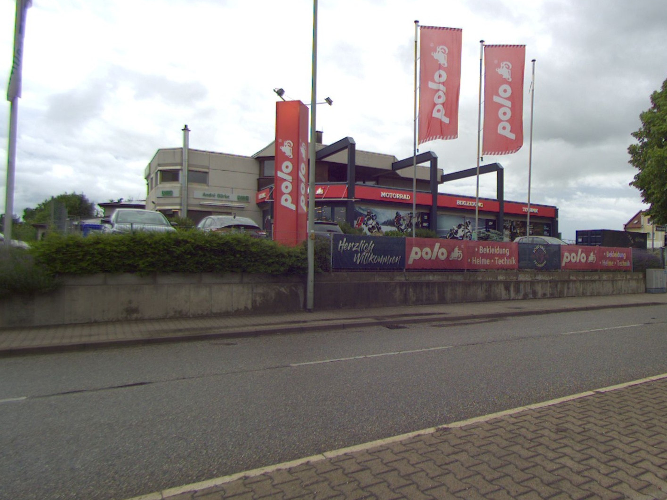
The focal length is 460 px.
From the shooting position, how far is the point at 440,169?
1782 inches

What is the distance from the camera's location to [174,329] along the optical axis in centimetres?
1122

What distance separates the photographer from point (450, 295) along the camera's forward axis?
15.0 meters

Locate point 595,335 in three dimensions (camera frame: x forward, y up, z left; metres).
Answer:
(8.37, -1.57, -4.99)

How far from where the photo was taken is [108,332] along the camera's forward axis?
30.0ft

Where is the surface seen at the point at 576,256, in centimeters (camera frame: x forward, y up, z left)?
(1825, -26, -1005)

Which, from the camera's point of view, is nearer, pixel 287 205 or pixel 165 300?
pixel 165 300

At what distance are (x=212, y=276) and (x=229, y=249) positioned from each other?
78 cm

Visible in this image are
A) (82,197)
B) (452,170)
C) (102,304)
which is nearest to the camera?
(102,304)

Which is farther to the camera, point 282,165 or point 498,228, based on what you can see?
point 498,228

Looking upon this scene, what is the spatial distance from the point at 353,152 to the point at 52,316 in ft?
100.0

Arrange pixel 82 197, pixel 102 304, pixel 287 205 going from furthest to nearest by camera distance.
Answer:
1. pixel 82 197
2. pixel 287 205
3. pixel 102 304

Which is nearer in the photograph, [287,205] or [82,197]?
[287,205]

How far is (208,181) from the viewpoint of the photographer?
35383 mm

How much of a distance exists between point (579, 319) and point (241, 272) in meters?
8.43

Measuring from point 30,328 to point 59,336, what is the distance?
1.12 meters

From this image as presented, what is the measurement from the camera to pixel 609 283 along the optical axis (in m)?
18.9

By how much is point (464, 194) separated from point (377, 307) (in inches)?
1008

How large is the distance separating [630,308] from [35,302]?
15190 mm

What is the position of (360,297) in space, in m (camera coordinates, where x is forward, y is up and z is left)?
(13.44, -1.31, -0.80)

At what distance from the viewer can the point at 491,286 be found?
1574cm

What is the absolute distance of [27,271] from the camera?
9.90 m

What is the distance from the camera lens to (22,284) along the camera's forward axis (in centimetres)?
987
